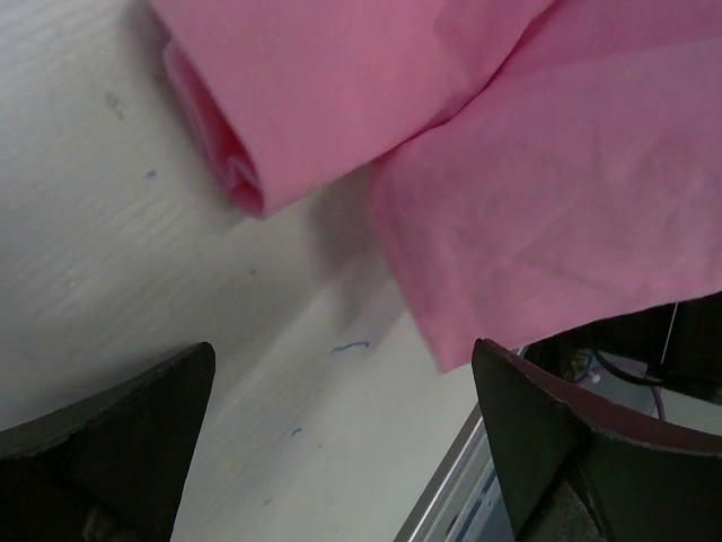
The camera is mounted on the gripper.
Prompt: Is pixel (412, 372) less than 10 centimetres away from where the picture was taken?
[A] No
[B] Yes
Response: A

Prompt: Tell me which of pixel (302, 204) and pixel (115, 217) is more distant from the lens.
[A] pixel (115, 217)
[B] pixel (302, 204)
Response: B

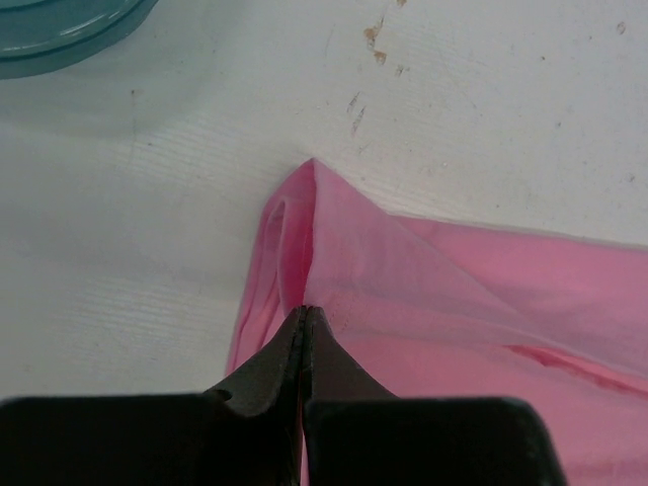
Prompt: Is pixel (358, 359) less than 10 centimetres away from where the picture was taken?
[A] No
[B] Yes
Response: A

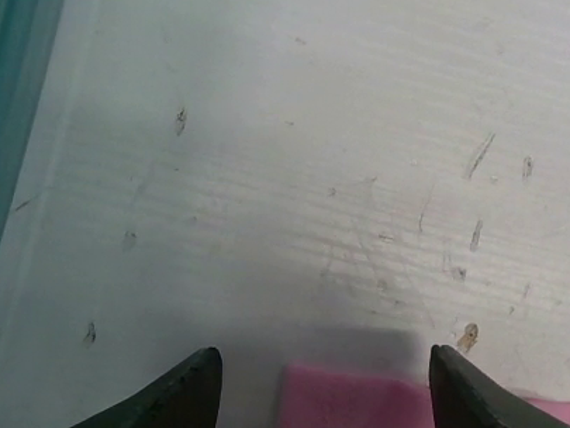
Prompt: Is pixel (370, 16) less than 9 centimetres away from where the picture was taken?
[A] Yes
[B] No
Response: B

